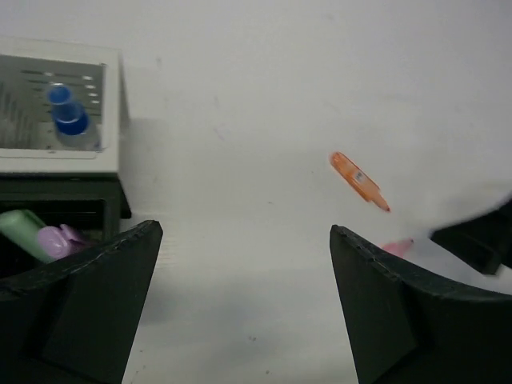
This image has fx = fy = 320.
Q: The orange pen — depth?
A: 43.6 centimeters
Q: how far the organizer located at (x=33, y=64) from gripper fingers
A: 22.0 centimeters
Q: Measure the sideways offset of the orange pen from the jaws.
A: right 14.9 centimeters
